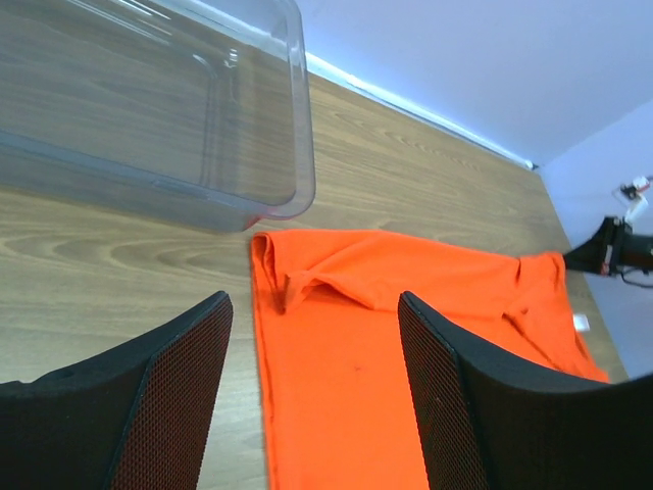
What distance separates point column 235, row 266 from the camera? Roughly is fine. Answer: 36 cm
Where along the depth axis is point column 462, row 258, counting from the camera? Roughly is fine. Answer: 57 cm
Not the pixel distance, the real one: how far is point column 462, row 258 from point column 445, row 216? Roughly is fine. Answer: 7 cm
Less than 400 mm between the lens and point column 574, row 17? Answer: No
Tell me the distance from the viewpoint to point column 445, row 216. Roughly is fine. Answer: 60 cm
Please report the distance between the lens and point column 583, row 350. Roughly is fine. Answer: 65 cm
